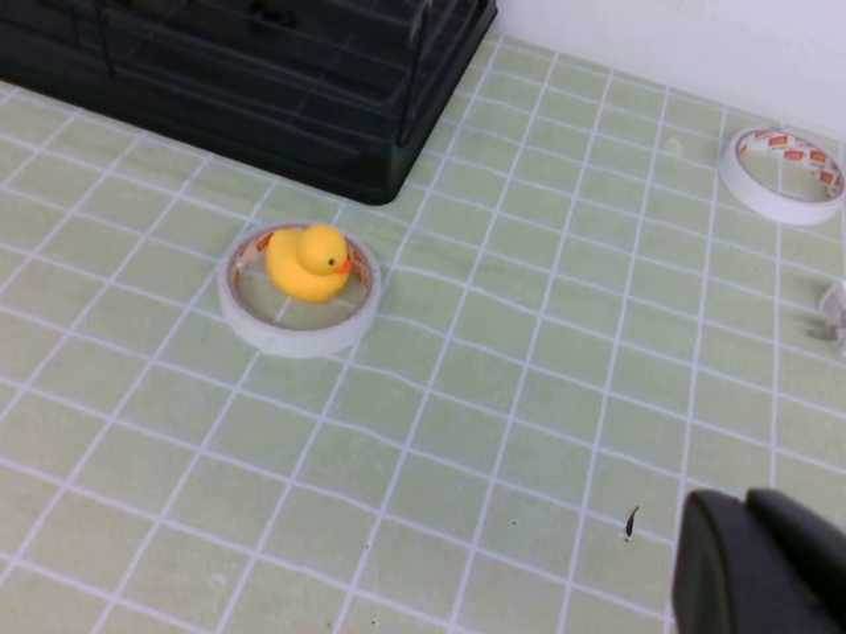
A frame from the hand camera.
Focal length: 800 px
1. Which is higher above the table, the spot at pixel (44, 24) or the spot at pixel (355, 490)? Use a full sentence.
Of the spot at pixel (44, 24) and the spot at pixel (355, 490), the spot at pixel (44, 24) is higher.
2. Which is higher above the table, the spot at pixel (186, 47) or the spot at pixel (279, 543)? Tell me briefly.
The one that's higher is the spot at pixel (186, 47).
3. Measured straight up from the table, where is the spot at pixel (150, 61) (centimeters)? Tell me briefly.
The spot at pixel (150, 61) is 3.2 centimeters above the table.
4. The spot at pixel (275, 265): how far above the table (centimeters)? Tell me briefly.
The spot at pixel (275, 265) is 1.8 centimeters above the table.
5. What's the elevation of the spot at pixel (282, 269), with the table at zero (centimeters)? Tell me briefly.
The spot at pixel (282, 269) is 1.9 centimeters above the table.
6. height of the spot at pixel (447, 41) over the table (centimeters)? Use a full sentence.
Relative to the table, the height of the spot at pixel (447, 41) is 3.0 centimeters.
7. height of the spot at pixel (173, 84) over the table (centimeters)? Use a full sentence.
Measured up from the table, the spot at pixel (173, 84) is at 3.4 centimeters.
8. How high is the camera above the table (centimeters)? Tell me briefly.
The lens's height over the table is 36.1 centimeters.
